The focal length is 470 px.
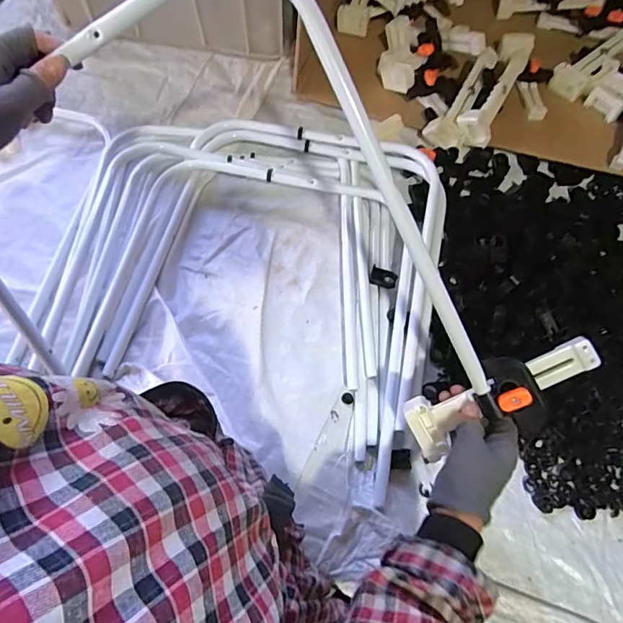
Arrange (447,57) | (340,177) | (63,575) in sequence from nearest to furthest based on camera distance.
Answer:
1. (63,575)
2. (340,177)
3. (447,57)

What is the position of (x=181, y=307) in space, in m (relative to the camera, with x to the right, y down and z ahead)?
(-0.194, -0.006, 0.693)

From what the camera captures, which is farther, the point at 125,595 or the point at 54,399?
the point at 54,399

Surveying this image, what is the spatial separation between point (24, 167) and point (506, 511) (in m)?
0.923

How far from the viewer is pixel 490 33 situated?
1.055 metres

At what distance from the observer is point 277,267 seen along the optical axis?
735mm

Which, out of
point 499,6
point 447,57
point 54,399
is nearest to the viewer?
point 54,399

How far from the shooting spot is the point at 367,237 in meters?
0.750

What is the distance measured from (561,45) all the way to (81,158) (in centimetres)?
100.6

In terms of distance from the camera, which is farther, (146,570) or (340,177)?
(340,177)

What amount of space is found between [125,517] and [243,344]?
1.621 ft

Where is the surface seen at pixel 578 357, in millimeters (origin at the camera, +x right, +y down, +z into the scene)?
(269, 46, 470)

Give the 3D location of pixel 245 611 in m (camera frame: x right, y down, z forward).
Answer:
(-0.030, 0.137, 0.213)

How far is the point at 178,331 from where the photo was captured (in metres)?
0.671

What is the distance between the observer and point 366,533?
55.6 cm

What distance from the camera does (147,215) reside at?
73.1cm

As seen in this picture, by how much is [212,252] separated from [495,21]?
2.836 ft

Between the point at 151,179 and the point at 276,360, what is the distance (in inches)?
14.33

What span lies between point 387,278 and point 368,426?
0.226 meters

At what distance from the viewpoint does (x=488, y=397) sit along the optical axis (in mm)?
470

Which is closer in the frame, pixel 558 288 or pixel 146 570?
pixel 146 570

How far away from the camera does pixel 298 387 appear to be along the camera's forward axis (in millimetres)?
649

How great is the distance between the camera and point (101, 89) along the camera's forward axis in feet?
2.939
